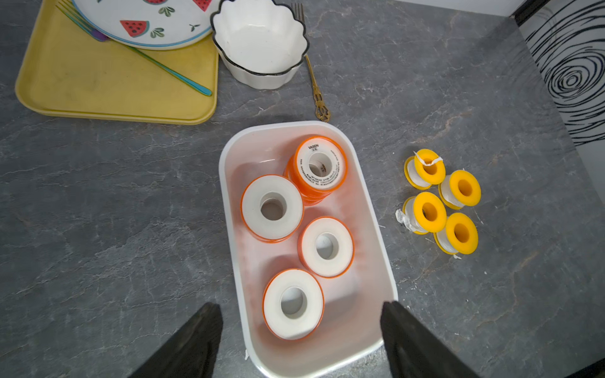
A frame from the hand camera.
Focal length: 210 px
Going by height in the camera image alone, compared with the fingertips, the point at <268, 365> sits lower.
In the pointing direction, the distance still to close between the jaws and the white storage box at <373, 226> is 5 inches.
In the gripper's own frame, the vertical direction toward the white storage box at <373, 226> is down.
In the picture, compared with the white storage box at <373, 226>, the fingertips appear lower.
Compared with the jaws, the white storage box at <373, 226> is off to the right.
